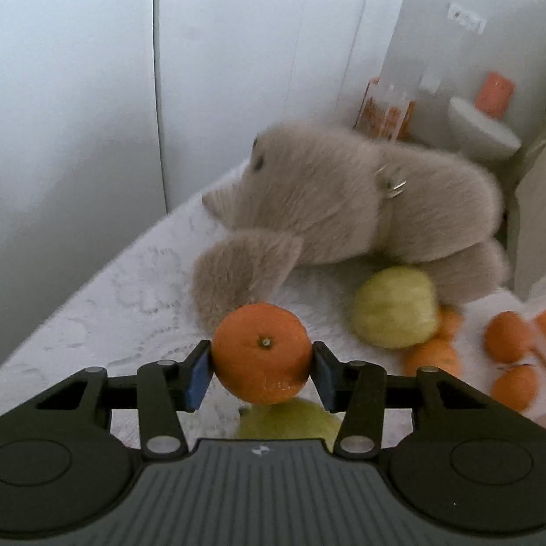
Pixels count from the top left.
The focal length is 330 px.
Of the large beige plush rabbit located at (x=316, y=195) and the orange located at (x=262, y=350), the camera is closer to the orange.
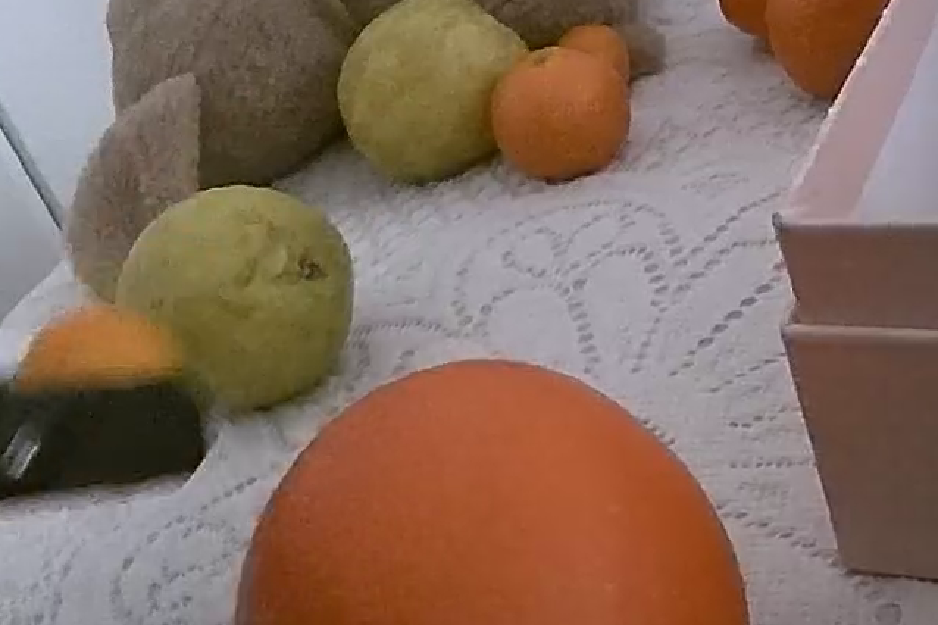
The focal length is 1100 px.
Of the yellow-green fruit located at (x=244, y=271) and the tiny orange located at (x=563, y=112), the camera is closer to the yellow-green fruit.
